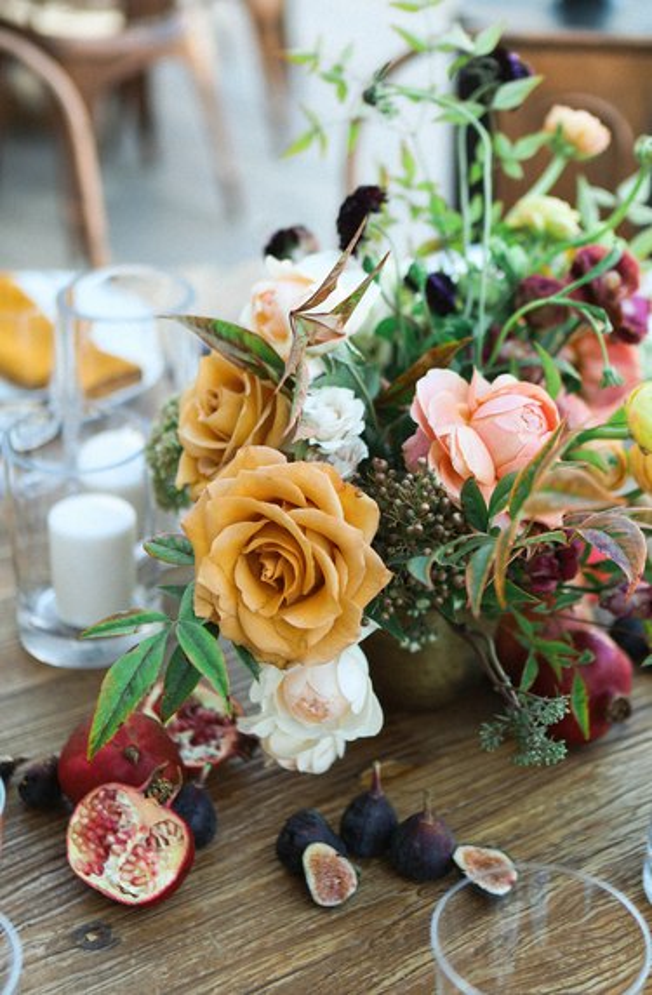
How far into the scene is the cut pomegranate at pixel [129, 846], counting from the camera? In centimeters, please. 123.1 centimeters.
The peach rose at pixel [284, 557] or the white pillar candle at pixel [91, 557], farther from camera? The white pillar candle.
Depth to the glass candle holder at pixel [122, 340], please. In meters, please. 1.623 meters.
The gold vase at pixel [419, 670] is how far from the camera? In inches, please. 54.2 inches.
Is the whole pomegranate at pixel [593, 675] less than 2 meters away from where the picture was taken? Yes.
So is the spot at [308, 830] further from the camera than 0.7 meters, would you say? Yes.
